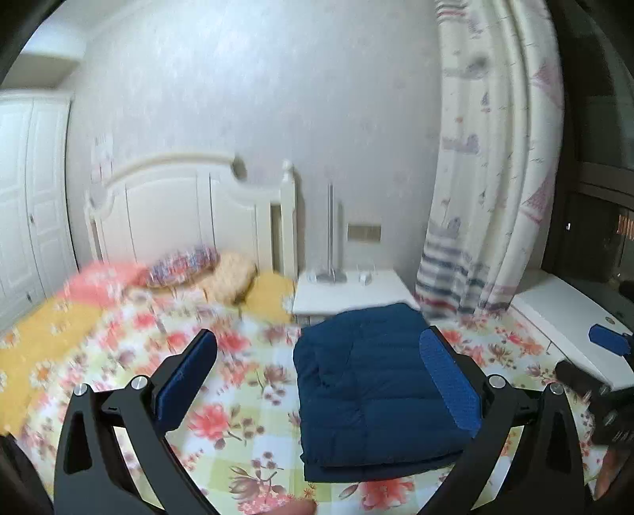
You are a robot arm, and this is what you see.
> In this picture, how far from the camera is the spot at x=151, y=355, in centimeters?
approx. 37.6 cm
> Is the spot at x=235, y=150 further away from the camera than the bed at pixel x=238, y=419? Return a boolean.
true
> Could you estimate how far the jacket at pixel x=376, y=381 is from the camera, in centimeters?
approx. 29.8 cm
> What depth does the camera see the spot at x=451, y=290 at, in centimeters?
approx. 97.4 cm
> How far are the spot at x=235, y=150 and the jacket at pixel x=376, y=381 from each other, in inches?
approx. 47.6 in
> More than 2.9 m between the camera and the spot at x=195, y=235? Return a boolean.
false
